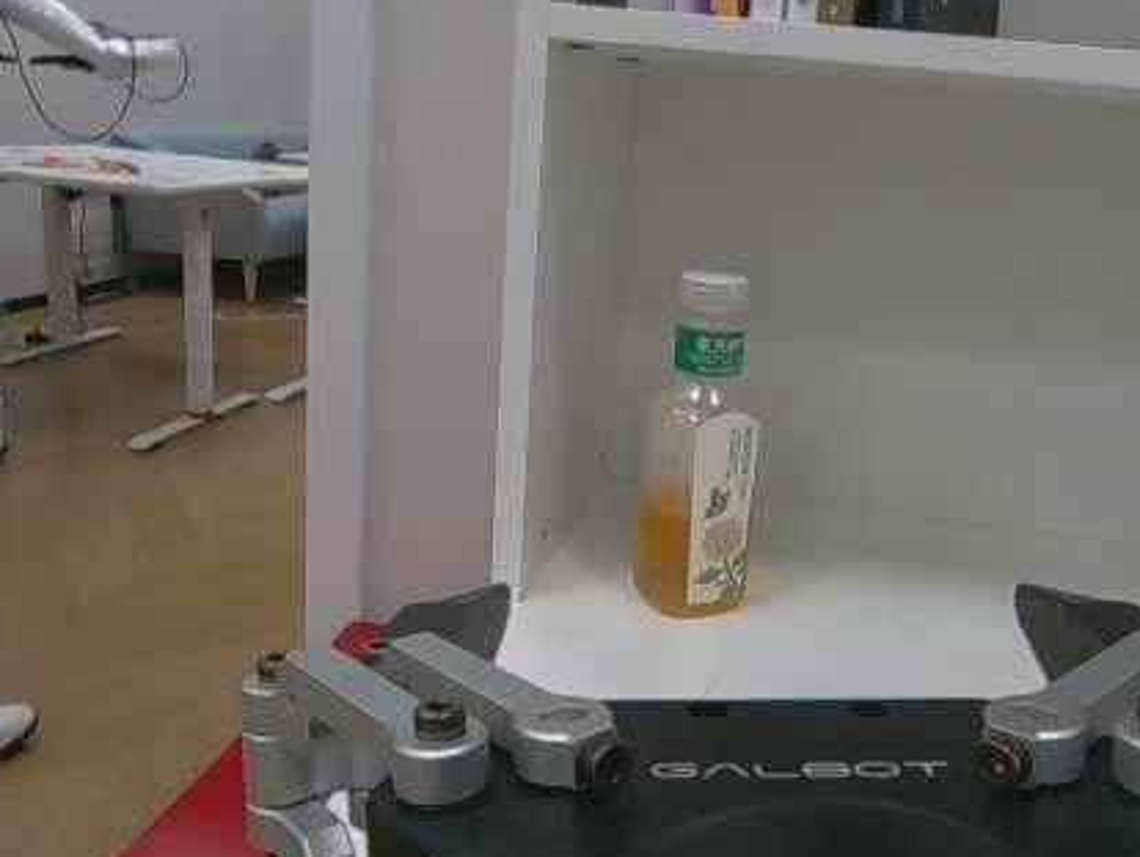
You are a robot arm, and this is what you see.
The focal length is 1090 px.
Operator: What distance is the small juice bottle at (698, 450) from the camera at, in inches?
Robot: 25 in
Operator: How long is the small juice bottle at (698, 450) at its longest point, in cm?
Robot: 21 cm
